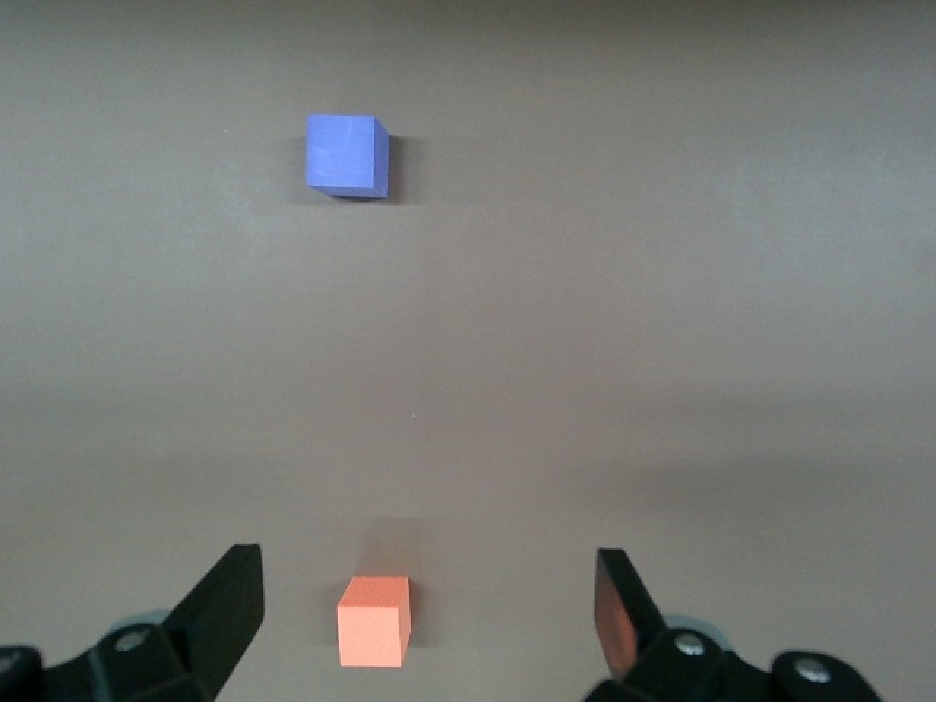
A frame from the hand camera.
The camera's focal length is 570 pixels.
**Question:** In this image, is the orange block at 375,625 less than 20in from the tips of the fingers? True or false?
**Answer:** true

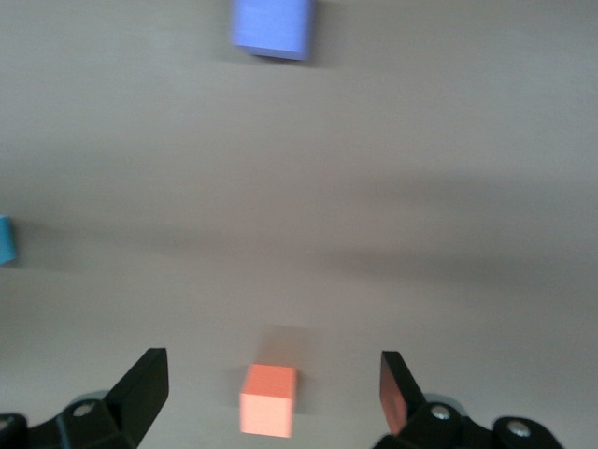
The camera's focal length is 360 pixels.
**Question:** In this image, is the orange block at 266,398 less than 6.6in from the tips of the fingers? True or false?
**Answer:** false

